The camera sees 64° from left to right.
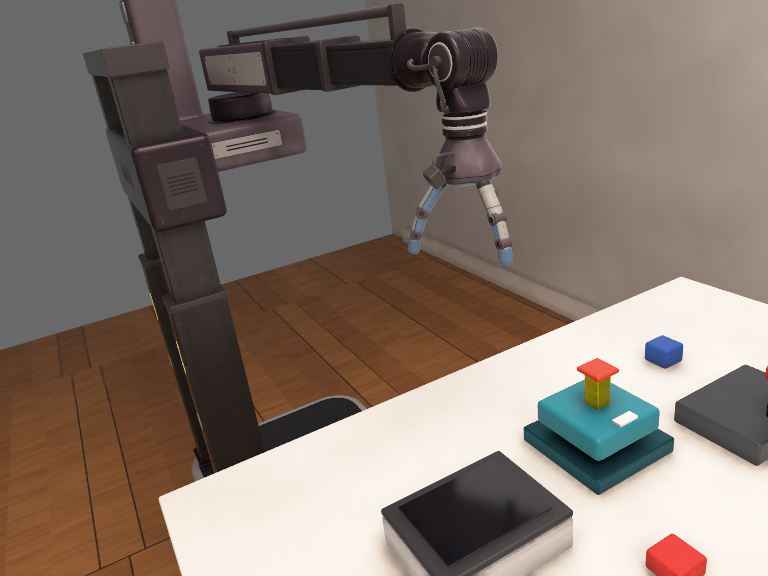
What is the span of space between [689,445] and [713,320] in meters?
0.434

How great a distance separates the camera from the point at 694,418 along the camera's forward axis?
3.134 feet

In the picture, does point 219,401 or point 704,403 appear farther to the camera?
point 219,401

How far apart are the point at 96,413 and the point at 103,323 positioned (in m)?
1.010

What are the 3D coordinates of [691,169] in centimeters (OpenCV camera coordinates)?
(107.2, -41.3, 212.9)

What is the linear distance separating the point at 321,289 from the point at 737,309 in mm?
2526

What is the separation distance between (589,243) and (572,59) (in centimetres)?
76.7

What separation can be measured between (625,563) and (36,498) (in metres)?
2.106

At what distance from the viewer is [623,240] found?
98.13 inches

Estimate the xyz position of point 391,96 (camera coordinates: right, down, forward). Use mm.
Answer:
(46, -1186, 3785)

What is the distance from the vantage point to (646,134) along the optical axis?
224.8 centimetres

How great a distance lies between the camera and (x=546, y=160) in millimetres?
2749

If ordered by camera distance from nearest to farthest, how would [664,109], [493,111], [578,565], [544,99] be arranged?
[578,565]
[664,109]
[544,99]
[493,111]

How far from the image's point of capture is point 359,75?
3.045ft

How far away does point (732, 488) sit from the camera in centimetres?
85.2

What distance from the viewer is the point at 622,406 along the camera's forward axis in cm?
92.0

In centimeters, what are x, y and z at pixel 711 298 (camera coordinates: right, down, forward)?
(73.0, 2.3, 136.2)

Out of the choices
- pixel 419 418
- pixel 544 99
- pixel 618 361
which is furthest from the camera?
pixel 544 99

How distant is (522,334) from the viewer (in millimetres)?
2800

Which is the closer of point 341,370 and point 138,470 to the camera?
point 138,470

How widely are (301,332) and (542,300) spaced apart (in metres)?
1.214

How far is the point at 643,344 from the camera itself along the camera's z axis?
122.1cm

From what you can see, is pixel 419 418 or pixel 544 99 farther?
pixel 544 99
